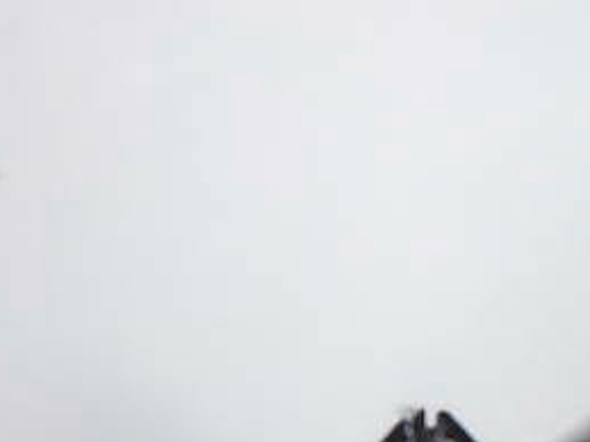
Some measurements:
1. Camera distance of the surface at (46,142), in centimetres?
about 77 centimetres
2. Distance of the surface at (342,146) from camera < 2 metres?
yep
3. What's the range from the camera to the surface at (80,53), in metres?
about 0.76 metres
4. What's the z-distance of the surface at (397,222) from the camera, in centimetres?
about 88 centimetres
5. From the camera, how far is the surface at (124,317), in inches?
about 32 inches
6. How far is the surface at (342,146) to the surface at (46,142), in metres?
about 0.23 metres
